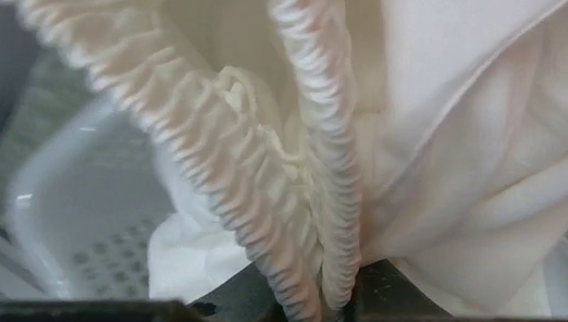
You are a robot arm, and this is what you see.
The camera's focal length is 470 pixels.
[request] Report the point-to-point distance between the spot at column 87, row 270 and the spot at column 173, row 99. Give it in centimeters.
[reply] About 23.4 cm.
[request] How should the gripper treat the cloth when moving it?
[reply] Keep a firm hold on the bunched part and move slowly so the loose folds don't snag on anything.
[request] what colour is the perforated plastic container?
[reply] It's a translucent whitish grey.
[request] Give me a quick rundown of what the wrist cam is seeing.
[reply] Pale fabric with gathered, ruffled edges fills most of the view, bunching together toward the dark gripper at the bottom. A translucent plastic basket with holes in it sits blurred behind on the left.
[request] Tell me if the white garment @ column 502, row 97 is beyond 15 cm from the camera.
[reply] No.
[request] From the camera, how far is the spot at column 126, row 269 (centimeters)?
[reply] Somewhere near 29.7 cm.
[request] Distance between the spot at column 257, row 235 and the white garment @ column 502, row 97 please
Give it in centimeters.
[reply] About 5.7 cm apart.
